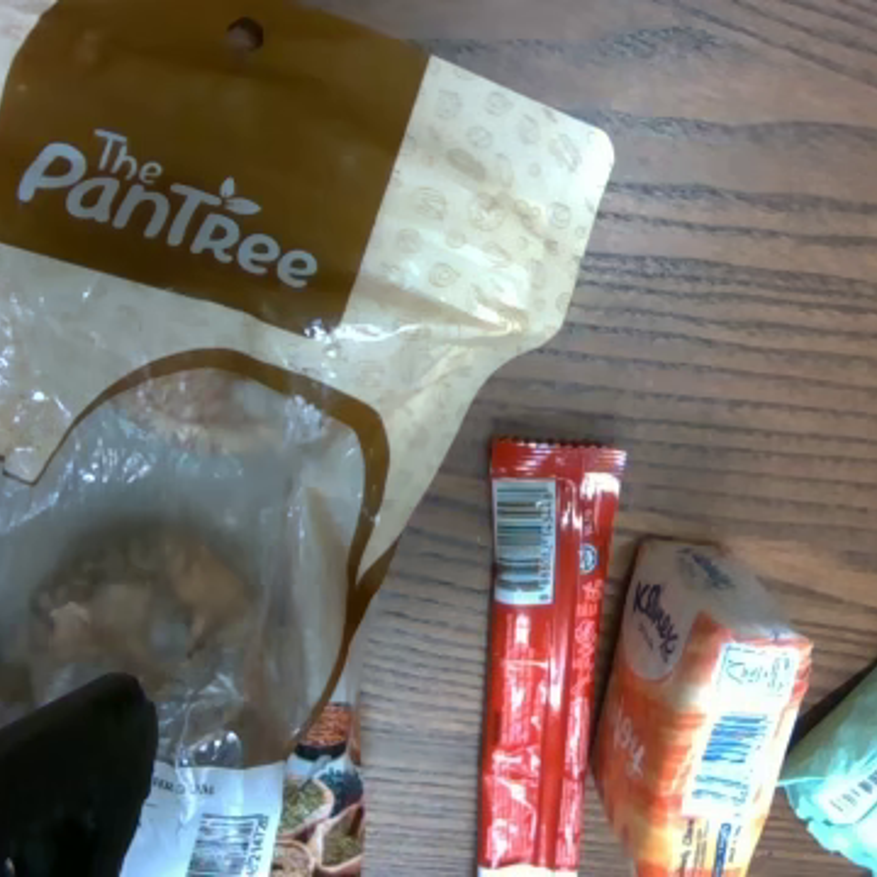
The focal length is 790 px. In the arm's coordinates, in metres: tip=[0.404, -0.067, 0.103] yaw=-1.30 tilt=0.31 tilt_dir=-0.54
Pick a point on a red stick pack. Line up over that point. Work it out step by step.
Red stick pack: pixel (551, 478)
Going straight down, the gripper lands at: (453, 471)
Error right in the image ≈ 0.023 m
Error up in the image ≈ -0.001 m
Image right, in the arm's axes = (cos(yaw), sin(yaw)) = (cos(-1.30), sin(-1.30)) = (0.267, -0.964)
Image up, in the arm's axes = (-sin(yaw), cos(yaw)) = (0.964, 0.267)
Move = error right × image right + error up × image up = 0.023 × (0.267, -0.964) + (-0.001) × (0.964, 0.267) = (0.005, -0.022) m
New position = tip + move = (0.404, -0.067) + (0.005, -0.022) = (0.409, -0.089) m
Distance to move = √(0.005² + (-0.022)²) = 0.023 m
Lined up before moving (within 0.02 m)? 0.023 ≥ 0.02, so no
